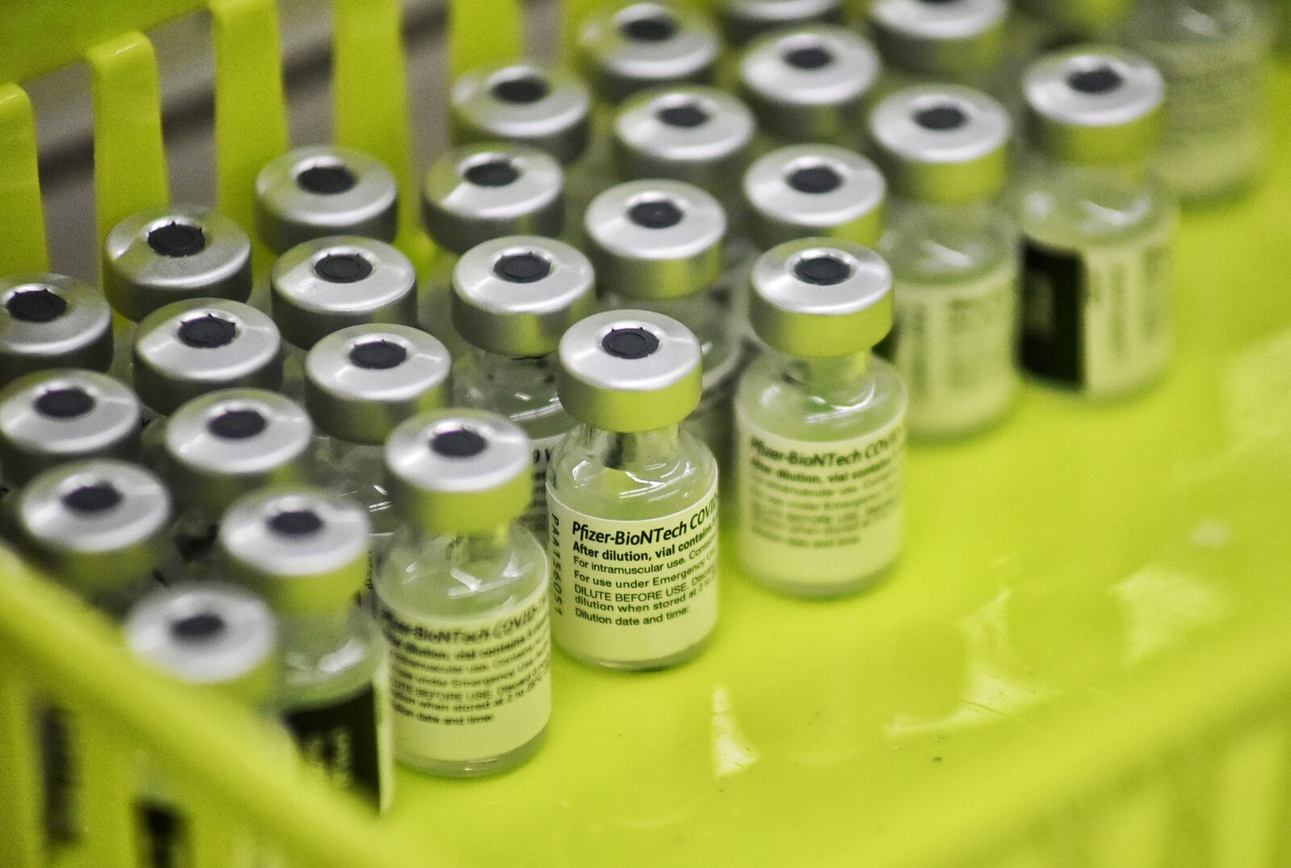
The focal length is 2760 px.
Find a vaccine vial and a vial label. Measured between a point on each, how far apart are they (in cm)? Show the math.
Vaccine vial: at (465, 598), depth ≈ 25.9 cm
Vial label: at (632, 582), depth ≈ 27.2 cm
Gap across the image ≈ 1.6 cm
Depth gap = 27.2 − 25.9 = 1.3 cm
Total distance = √(gap across the image² + depth gap²) = √(1.6² + 1.3²) = 2.1 cm
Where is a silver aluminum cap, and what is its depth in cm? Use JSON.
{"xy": [94, 523], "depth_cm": 24.0}
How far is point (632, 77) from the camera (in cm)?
31.2
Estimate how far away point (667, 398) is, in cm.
26.1
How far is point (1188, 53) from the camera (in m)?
0.336
